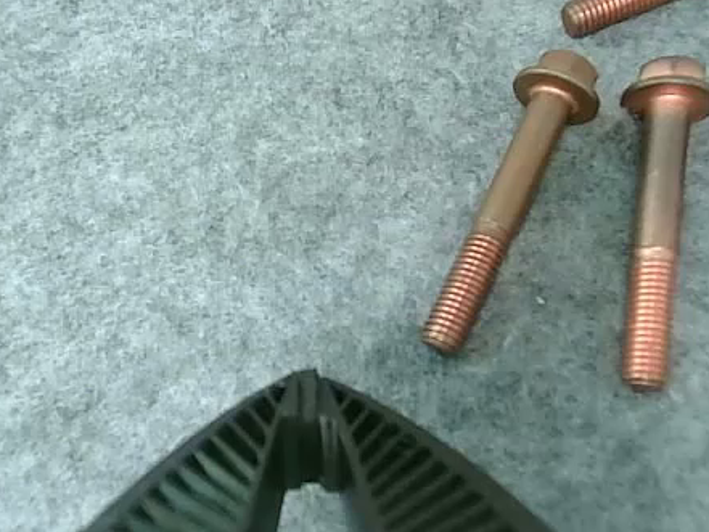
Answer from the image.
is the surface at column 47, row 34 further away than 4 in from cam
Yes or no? Yes
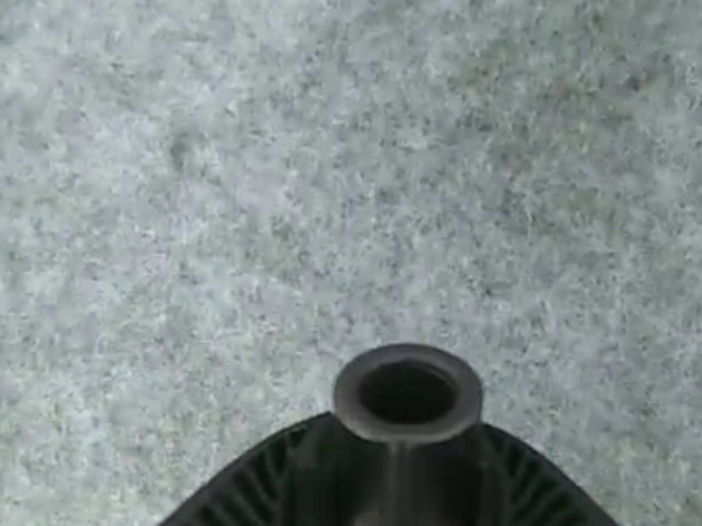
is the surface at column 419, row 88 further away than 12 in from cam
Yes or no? No
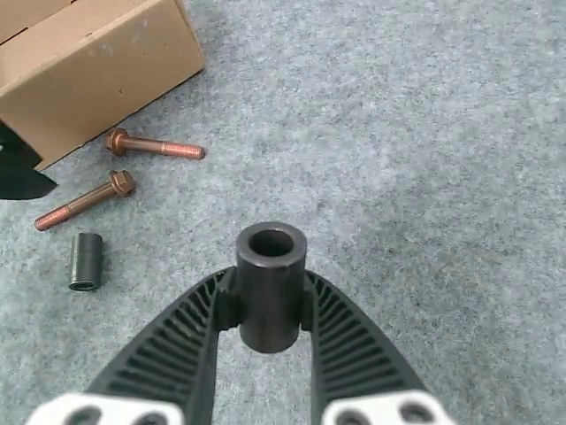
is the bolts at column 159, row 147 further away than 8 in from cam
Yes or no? Yes
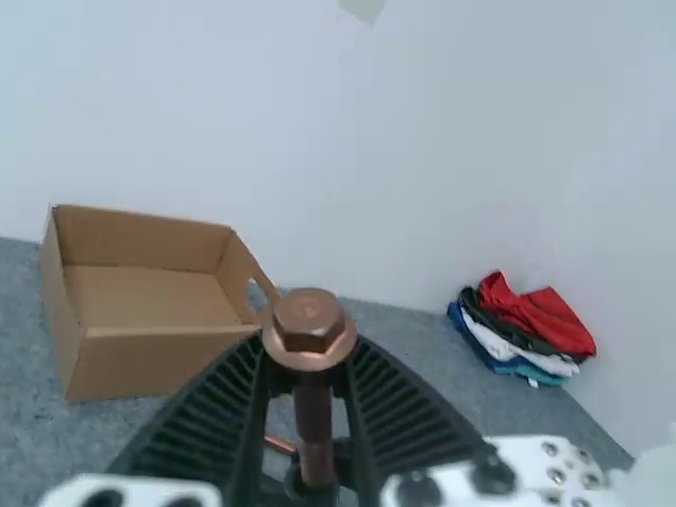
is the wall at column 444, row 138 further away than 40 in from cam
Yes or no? No
